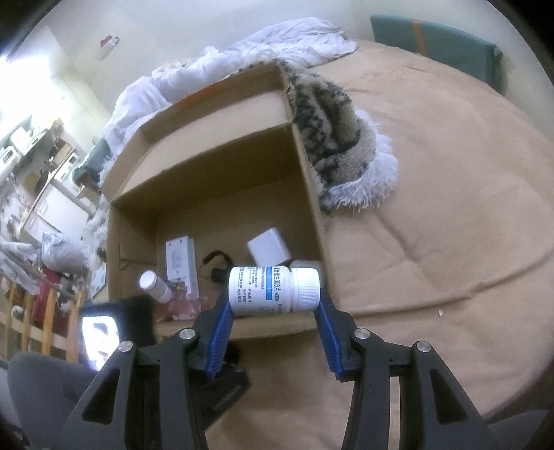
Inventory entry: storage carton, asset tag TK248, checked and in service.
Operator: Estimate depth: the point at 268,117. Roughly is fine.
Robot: 20 cm
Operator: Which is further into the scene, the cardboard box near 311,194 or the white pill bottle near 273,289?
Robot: the cardboard box
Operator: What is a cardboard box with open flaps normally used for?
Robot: It is normally used for storing or carrying things.
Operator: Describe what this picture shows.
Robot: A gripper with dark grey fingers holds a white labelled bottle over an open cardboard box of small items, which sits on a beige cloth-like surface beside a fluffy grey and white textile.
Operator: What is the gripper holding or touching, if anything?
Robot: A white bottle with a printed label
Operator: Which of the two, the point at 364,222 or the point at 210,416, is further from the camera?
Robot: the point at 364,222
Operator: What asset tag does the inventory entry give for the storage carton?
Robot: The asset tag given is TK248.
